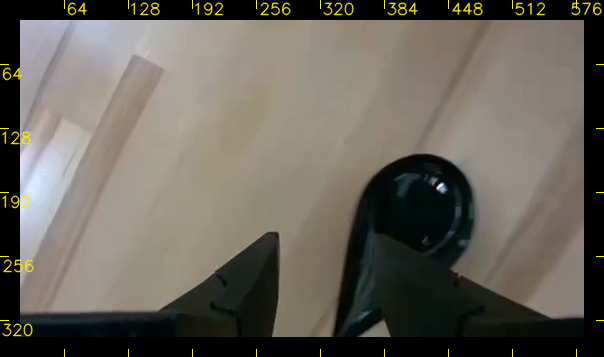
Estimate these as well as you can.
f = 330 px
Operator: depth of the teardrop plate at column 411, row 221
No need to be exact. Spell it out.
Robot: fifteen centimetres
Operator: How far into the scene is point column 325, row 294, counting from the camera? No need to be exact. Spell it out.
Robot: sixteen centimetres
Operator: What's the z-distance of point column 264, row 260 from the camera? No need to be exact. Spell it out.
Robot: eight centimetres
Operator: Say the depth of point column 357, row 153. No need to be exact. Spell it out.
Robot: sixteen centimetres
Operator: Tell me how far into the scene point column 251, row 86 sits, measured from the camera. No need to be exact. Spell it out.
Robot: eighteen centimetres
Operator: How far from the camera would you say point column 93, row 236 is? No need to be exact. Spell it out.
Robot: nineteen centimetres
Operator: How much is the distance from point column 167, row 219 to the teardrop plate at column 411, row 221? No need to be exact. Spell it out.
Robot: thirteen centimetres
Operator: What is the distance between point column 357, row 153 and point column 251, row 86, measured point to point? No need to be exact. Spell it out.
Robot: seven centimetres
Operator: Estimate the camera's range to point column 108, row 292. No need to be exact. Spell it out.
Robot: eighteen centimetres
